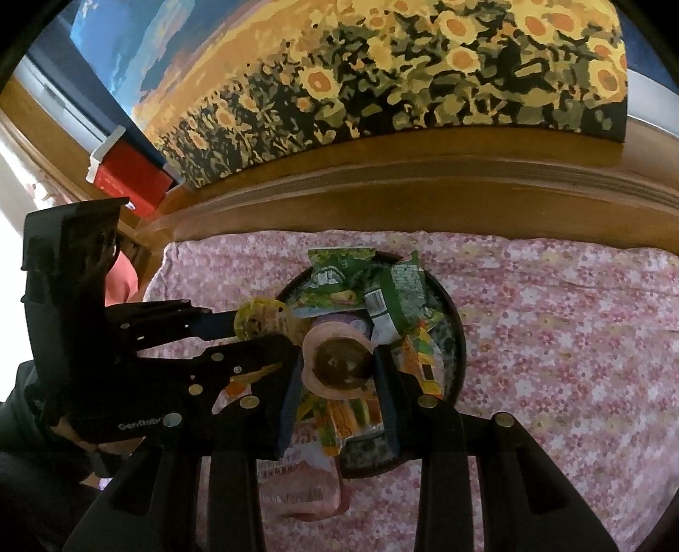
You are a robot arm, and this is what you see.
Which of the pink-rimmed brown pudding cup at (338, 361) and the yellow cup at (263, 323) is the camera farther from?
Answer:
The yellow cup
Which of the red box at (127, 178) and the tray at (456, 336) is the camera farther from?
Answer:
The red box
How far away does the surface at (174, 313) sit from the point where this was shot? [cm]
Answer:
15.7 cm
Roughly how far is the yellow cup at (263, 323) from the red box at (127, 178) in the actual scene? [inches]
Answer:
21.2 in
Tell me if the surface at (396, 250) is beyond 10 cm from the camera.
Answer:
Yes
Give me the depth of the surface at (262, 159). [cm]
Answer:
23.8 cm
